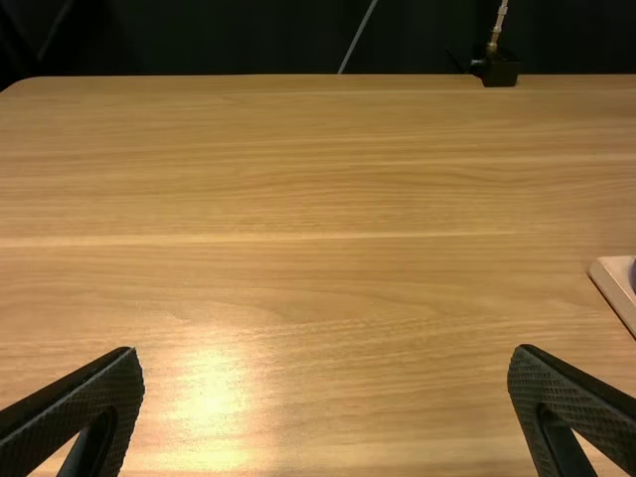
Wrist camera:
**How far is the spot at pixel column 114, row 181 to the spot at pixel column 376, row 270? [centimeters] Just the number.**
26.2

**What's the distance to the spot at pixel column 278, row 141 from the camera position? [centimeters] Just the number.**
42.3

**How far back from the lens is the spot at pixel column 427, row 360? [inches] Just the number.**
9.1

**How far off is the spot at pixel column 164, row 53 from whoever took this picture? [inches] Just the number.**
21.9

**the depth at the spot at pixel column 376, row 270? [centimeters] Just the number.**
28.6

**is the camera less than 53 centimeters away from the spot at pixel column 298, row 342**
yes

